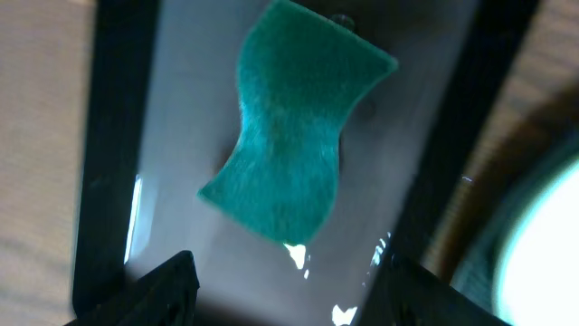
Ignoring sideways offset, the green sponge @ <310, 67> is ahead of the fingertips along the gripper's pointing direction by 7.6 centimetres.
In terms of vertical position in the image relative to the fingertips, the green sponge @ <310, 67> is further up.
